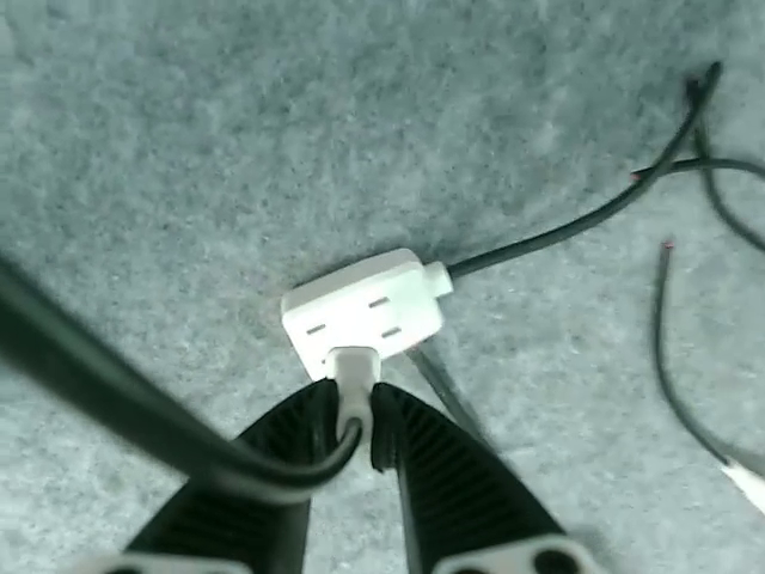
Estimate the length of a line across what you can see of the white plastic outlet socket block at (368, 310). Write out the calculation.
Actual size ≈ 5.6 cm
Edges: (292, 341), (450, 278)
Size in pixels = √((450 - 292)² + (341 - 278)²) = 170 px
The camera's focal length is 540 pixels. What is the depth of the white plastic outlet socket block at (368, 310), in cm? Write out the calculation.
Depth = focal length × actual size / size in pixels = 540 × 5.6 / 170 = 17.8 cm
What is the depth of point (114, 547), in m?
0.208
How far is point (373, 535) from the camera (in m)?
0.231
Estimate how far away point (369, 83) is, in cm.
16.6
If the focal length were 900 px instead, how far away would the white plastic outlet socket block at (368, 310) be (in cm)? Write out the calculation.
Depth = focal length × actual size / size in pixels = 900 × 5.6 / 170 = 29.6 cm
